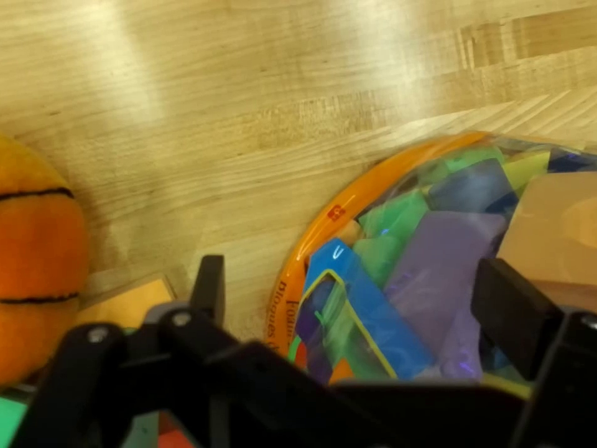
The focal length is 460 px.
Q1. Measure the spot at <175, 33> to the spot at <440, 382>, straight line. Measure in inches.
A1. roughly 9.6 in

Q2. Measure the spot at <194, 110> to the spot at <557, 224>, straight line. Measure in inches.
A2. roughly 7.8 in

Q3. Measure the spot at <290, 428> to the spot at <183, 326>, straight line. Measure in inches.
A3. roughly 1.7 in

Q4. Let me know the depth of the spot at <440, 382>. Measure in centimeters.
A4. roughly 9.8 cm

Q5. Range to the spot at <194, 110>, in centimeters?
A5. roughly 27.5 cm

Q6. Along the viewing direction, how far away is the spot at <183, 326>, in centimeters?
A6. roughly 10.8 cm

